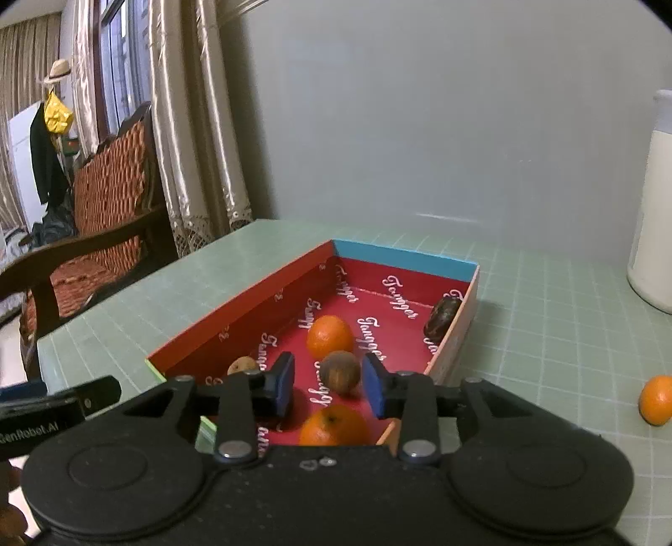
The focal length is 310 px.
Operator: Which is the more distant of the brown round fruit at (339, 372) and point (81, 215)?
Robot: point (81, 215)
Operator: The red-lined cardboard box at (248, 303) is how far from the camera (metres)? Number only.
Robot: 0.266
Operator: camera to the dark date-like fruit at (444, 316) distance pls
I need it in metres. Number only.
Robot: 0.241
